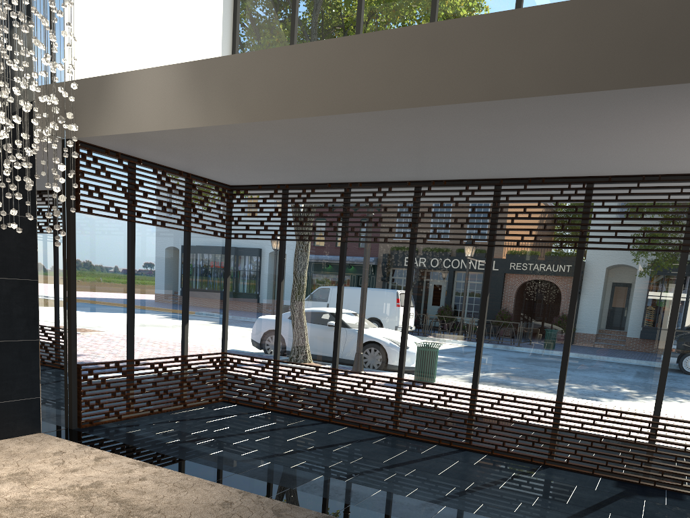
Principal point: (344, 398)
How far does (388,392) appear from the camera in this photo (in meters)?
6.73

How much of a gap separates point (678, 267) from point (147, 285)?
5.39 m

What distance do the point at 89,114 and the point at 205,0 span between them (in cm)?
256

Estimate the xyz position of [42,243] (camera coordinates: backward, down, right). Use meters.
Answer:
(-5.43, -1.45, -2.83)

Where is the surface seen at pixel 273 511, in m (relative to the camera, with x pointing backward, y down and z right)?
(-4.15, 0.81, -0.51)

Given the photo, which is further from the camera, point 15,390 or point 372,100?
point 15,390

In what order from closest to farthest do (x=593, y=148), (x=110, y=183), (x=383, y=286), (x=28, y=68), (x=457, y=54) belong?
(x=457, y=54)
(x=593, y=148)
(x=28, y=68)
(x=110, y=183)
(x=383, y=286)

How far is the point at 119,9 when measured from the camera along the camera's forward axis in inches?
227

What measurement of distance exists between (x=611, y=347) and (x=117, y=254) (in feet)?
16.7

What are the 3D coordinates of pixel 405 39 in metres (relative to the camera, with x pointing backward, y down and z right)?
(-3.78, -2.34, 0.40)

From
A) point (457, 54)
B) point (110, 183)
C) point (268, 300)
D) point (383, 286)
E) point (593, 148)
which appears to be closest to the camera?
point (457, 54)

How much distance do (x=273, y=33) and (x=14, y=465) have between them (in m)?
5.64

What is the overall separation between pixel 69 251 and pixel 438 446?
424 centimetres

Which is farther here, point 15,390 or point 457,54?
point 15,390

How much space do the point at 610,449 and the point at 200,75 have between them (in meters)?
4.88

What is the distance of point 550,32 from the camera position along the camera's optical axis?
3.36 m

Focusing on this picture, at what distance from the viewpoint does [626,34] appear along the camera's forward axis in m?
3.18

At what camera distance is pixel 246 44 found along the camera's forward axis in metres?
7.08

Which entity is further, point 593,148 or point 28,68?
point 28,68

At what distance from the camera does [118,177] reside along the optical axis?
604cm

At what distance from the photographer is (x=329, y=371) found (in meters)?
7.08

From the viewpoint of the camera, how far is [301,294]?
7.14 metres

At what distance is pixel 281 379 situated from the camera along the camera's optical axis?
7.35m
